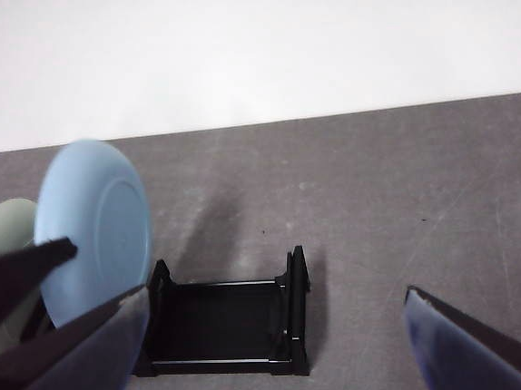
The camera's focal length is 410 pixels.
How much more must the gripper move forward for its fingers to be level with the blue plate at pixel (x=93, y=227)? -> That'd be 19.9 centimetres.
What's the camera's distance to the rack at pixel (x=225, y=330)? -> The depth is 48.9 centimetres.
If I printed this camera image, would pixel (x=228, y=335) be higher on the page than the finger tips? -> No.
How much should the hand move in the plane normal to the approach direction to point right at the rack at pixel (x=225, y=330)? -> You'd move 6.2 centimetres left and 23.2 centimetres down.
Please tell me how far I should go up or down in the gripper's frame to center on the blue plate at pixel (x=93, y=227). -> Shift 5.9 centimetres down.
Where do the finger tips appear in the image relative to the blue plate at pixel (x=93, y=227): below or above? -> In the image, the finger tips are below the blue plate at pixel (x=93, y=227).
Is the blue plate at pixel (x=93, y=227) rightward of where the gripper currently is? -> No
